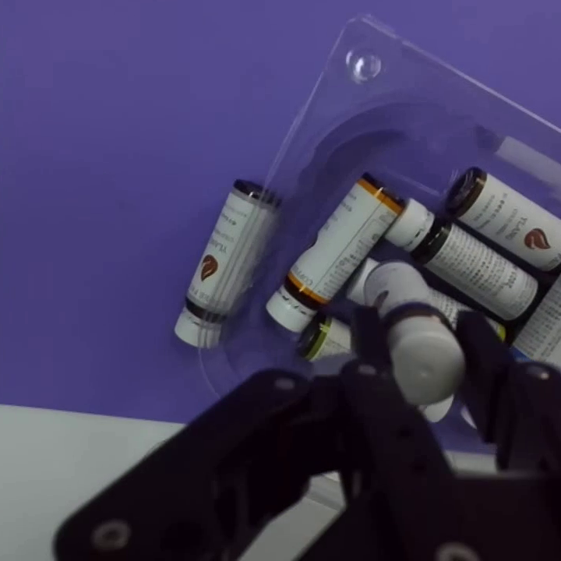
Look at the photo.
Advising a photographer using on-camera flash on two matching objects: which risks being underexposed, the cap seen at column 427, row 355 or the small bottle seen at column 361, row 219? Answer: the small bottle
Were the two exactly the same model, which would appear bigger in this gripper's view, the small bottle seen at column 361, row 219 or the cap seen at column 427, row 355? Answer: the cap
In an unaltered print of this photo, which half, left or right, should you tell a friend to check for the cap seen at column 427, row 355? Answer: right
